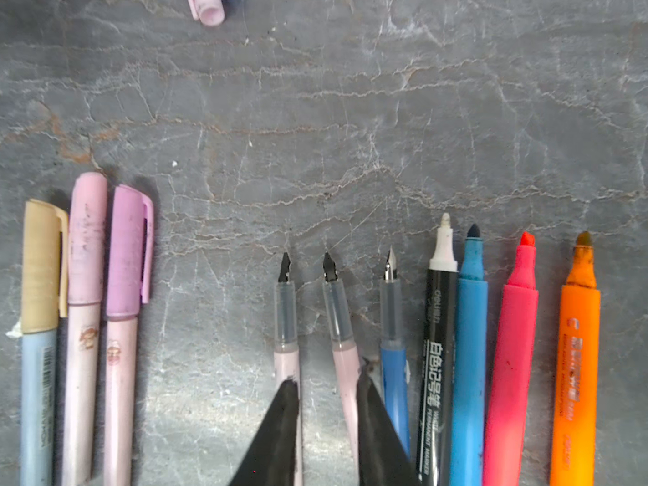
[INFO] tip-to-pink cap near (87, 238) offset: 0.110 m left, 0.018 m up, 0.062 m forward.
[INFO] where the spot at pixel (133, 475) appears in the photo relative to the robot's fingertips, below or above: Below.
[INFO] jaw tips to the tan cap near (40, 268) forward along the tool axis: 0.056 m.
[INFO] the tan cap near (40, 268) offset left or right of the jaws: 0.132 m left.
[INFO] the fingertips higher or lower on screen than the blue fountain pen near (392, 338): Lower.
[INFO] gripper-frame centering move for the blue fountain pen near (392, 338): 0.033 m right, 0.023 m down.
